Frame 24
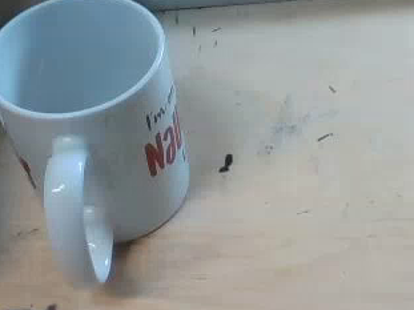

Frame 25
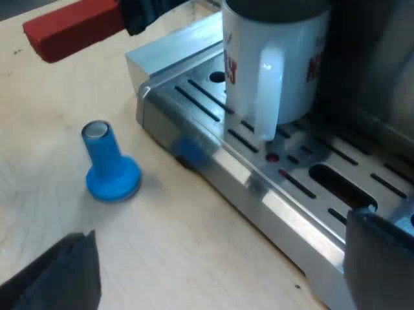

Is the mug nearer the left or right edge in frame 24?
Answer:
Left.
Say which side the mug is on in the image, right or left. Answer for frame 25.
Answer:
Right.
